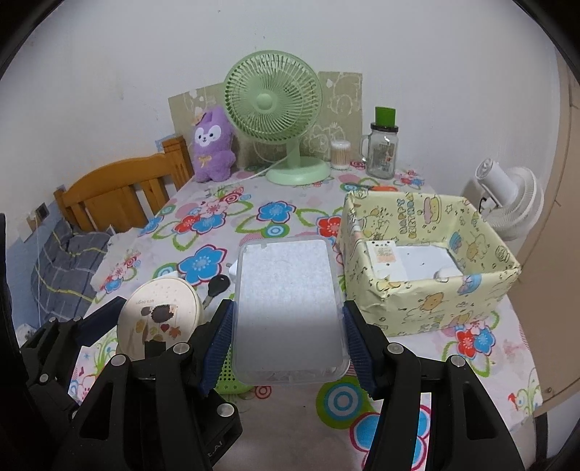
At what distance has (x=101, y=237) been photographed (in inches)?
29.27

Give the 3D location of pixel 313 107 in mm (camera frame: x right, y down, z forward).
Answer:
(49, -277, 375)

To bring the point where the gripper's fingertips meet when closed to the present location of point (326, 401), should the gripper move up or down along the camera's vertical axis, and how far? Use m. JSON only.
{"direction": "down", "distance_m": 0.110}

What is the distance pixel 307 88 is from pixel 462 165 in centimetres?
64.0

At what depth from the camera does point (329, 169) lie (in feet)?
1.837

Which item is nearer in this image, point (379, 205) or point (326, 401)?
point (326, 401)

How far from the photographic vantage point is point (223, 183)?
585 millimetres

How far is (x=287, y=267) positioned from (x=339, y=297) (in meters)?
0.033

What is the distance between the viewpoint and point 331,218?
40.1 cm

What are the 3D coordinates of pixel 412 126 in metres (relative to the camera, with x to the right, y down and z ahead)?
(0.385, -0.377, 0.541)

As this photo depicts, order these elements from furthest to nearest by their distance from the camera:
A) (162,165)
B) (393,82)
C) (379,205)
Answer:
(162,165), (393,82), (379,205)

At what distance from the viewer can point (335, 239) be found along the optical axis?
0.354 meters

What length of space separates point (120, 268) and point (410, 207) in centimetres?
50.5

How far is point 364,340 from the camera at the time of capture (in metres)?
0.080

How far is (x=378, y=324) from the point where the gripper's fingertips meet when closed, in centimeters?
10.3

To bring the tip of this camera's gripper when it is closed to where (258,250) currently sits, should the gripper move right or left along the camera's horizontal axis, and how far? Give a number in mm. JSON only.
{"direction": "left", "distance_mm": 19}

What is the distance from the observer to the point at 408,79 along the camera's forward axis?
1.449ft

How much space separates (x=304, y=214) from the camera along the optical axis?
419 mm

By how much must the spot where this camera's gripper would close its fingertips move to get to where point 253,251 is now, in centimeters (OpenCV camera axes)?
(-2.2, -3.5, 0.2)

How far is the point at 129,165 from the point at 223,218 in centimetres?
55.1

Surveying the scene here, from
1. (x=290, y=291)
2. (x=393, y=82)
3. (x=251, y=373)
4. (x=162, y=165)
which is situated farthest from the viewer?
(x=162, y=165)

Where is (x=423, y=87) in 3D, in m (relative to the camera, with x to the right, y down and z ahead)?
(0.406, -0.485, 0.446)

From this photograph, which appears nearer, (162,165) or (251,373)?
(251,373)

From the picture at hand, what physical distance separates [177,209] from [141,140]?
39.9 cm

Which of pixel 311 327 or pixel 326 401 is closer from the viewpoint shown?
pixel 311 327

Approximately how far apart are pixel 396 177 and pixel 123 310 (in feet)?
2.044

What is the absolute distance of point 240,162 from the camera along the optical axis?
670 millimetres
